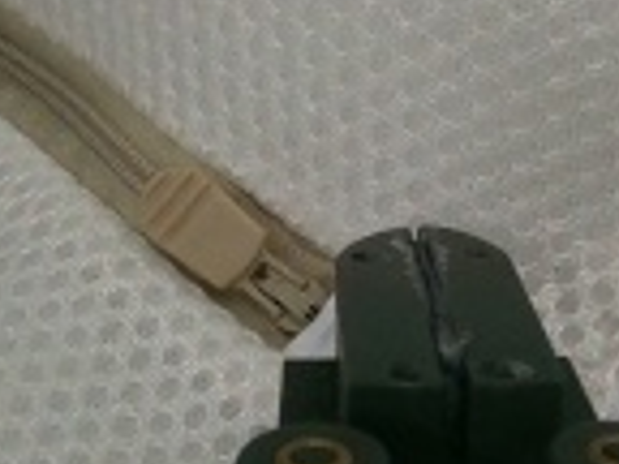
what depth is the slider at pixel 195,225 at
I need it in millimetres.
105 millimetres
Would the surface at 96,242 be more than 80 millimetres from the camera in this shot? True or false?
true
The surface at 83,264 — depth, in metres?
0.105 metres
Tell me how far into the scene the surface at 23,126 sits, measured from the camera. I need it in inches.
4.8 inches
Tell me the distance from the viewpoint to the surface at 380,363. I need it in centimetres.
7.6 centimetres
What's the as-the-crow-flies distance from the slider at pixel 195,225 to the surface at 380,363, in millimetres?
36 millimetres
